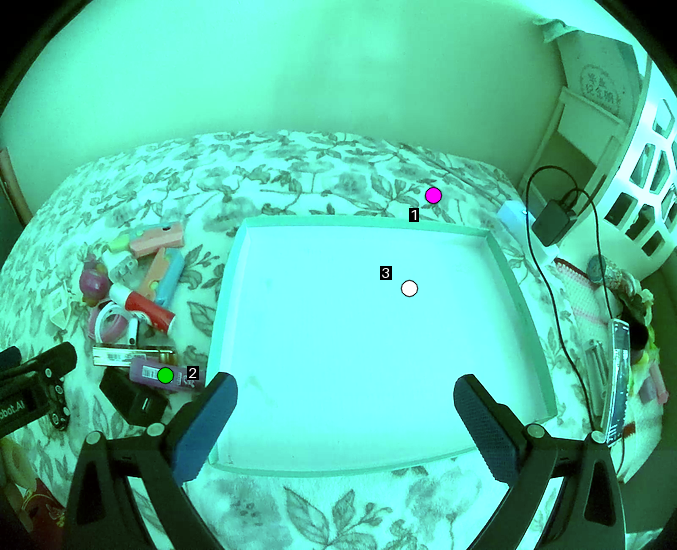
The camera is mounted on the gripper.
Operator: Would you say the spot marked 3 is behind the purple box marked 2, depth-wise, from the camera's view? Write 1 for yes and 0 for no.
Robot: 1
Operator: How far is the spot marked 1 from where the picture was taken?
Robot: I'd estimate 352 mm.
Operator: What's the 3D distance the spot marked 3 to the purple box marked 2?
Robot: Close to 234 mm.
